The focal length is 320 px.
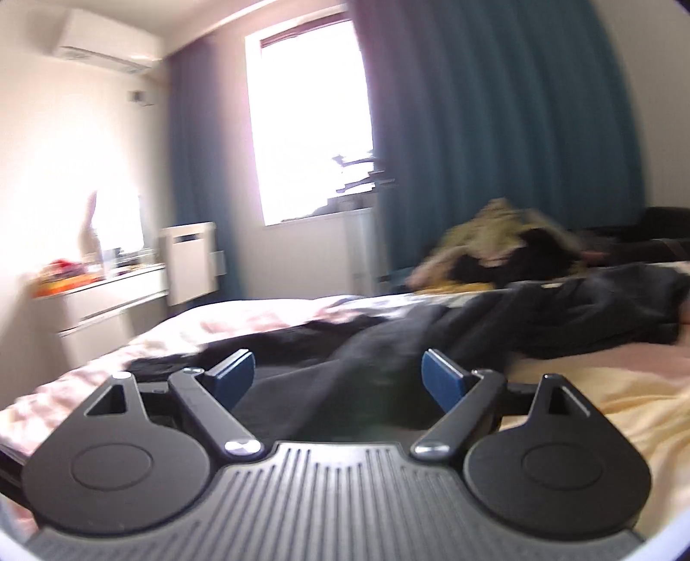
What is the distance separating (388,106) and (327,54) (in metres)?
0.644

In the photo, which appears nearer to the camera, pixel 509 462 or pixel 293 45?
pixel 509 462

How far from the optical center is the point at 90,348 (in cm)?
105.6

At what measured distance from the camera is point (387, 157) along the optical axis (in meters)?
1.586

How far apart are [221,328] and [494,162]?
4.838 ft

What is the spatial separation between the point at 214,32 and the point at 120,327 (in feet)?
7.222

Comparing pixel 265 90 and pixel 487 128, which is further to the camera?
pixel 265 90

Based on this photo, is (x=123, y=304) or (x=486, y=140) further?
(x=486, y=140)

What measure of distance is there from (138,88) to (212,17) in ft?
2.417

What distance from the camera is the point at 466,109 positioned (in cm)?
139.9

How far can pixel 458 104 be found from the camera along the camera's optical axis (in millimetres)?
1407

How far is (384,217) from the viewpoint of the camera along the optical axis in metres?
1.616

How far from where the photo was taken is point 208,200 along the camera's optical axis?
195.5 centimetres

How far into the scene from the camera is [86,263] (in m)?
1.406

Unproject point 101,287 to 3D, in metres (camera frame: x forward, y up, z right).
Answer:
(1.099, -0.027, -1.002)

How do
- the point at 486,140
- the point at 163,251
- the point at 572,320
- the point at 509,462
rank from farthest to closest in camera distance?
the point at 486,140, the point at 163,251, the point at 572,320, the point at 509,462

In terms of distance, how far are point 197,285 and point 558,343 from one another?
1.405 meters

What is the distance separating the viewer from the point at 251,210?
1.991m

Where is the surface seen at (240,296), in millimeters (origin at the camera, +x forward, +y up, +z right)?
(2074, -102, -645)

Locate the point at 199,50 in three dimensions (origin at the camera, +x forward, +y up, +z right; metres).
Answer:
(1.793, 1.727, -1.036)

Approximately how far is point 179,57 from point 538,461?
2.847 m

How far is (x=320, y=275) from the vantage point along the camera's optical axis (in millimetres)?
1893

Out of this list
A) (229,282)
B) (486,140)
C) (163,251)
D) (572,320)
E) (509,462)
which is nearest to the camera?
(509,462)
